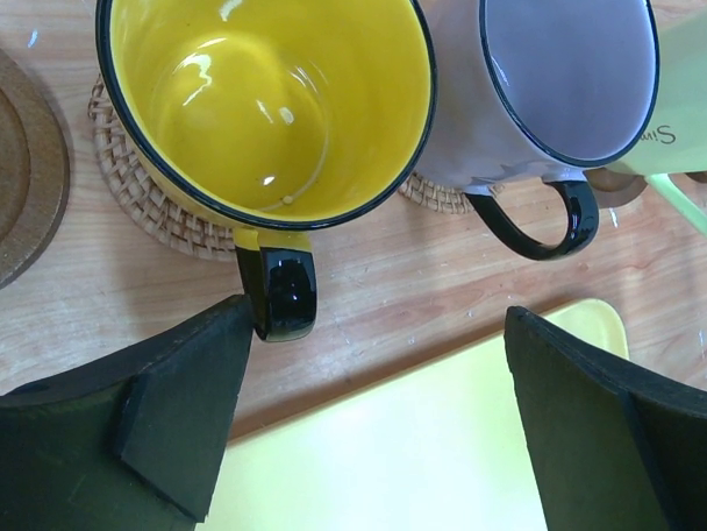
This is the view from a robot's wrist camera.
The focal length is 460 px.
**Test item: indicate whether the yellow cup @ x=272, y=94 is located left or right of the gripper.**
Left.

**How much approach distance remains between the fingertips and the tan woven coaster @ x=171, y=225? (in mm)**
45 mm.

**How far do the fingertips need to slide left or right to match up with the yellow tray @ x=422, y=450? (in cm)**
2.4 cm right.

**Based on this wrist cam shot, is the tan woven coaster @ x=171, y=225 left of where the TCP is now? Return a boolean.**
True

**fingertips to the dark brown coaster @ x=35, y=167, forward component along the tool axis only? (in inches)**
1.7 in.

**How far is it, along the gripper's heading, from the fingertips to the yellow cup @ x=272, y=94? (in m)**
0.096 m.

